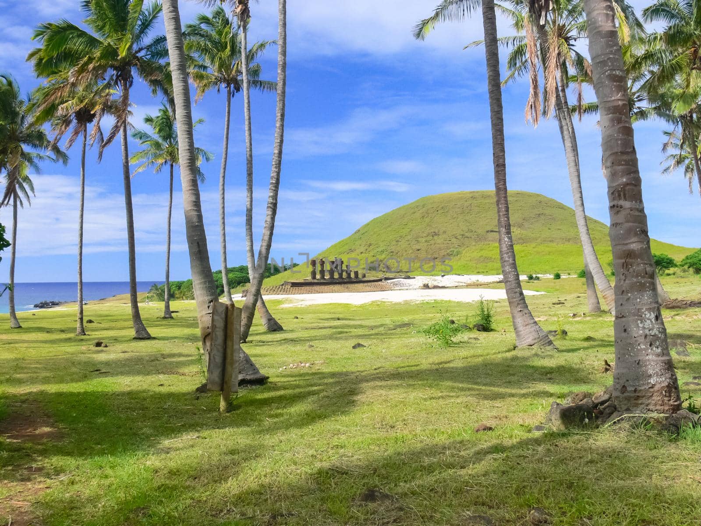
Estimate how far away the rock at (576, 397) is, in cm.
674.6
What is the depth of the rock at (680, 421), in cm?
547.3
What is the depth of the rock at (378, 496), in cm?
441.8
